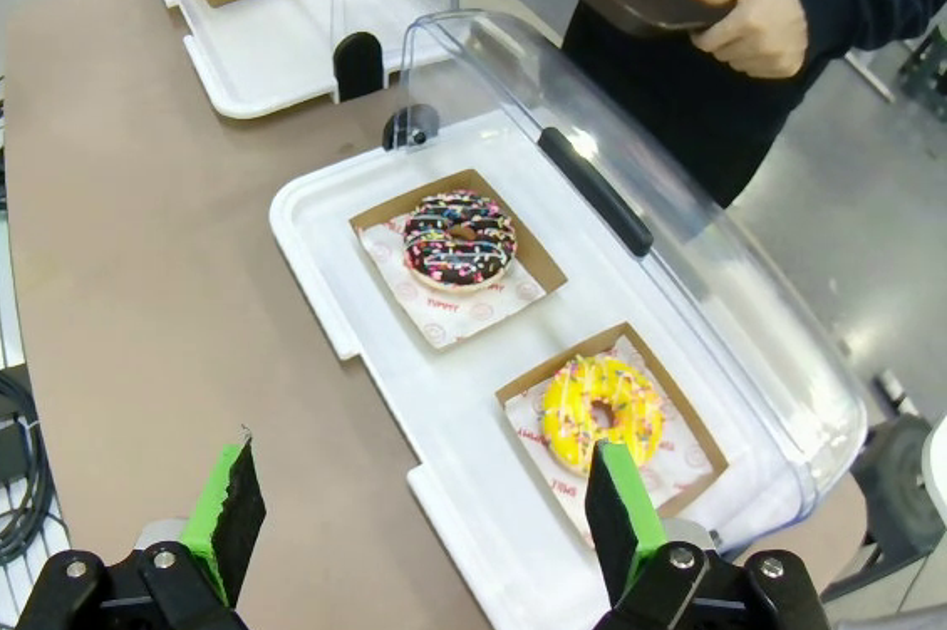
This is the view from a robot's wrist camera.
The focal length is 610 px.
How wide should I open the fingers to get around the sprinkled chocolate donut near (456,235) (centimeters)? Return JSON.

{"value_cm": 9.1}

